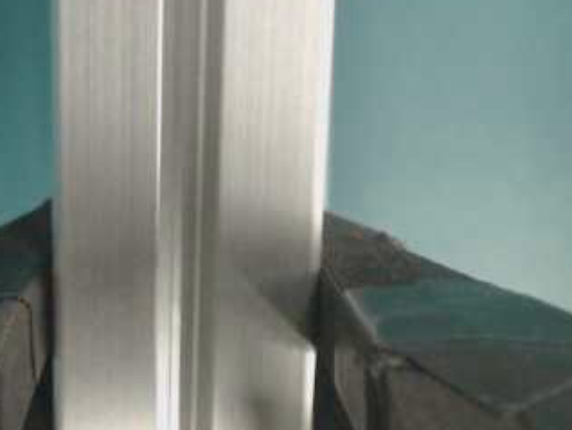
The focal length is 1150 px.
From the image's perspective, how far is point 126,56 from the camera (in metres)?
0.116

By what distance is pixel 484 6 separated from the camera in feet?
0.883

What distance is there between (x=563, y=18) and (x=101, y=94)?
7.06 inches

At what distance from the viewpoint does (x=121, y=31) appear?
11.5 cm

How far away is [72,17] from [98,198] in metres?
0.019

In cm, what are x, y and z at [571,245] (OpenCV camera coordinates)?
(7.0, 0.7, 28.7)

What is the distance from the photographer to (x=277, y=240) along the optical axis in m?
0.122

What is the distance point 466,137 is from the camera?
0.278 metres

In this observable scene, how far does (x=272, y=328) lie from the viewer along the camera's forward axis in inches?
4.89

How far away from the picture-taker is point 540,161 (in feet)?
0.921

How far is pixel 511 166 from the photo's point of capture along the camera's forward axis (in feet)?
0.921

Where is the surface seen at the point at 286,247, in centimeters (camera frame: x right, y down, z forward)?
(0.0, 0.3, 12.2)

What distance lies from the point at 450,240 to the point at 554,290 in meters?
0.030

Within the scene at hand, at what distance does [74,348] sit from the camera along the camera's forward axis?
0.122 m

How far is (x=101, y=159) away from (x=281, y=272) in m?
0.023

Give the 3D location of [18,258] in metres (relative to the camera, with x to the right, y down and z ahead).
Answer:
(-0.028, 0.005, 0.120)

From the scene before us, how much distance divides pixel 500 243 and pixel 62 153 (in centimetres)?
18.5
